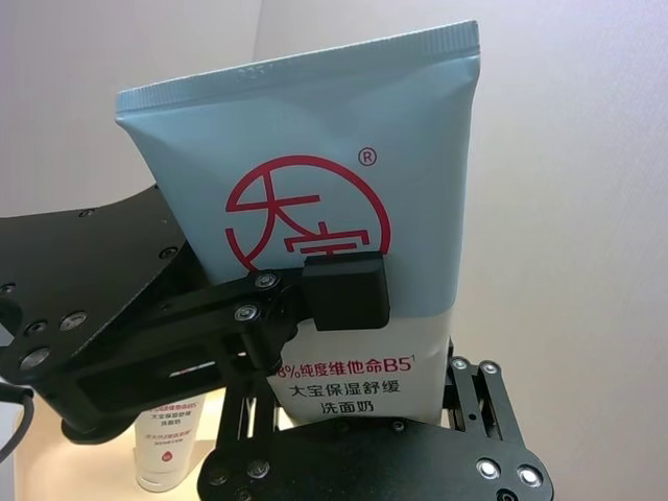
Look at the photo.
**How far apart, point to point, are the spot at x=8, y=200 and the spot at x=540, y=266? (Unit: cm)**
approx 68.6 cm

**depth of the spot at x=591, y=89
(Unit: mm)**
Its depth is about 300 mm.

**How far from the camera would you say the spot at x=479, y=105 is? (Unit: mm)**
The spot at x=479, y=105 sits about 371 mm away.

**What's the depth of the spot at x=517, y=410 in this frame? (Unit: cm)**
Approximately 35.7 cm.

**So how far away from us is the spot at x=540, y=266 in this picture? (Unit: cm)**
Roughly 33.6 cm.

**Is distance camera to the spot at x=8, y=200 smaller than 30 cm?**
No

